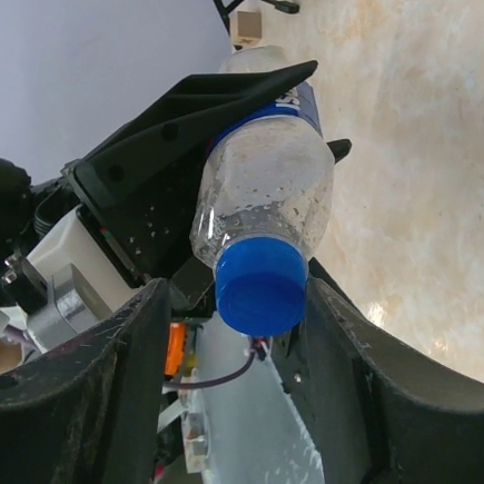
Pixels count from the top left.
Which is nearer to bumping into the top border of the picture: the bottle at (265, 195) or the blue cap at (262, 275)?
the bottle
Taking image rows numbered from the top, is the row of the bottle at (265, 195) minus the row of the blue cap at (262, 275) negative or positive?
negative
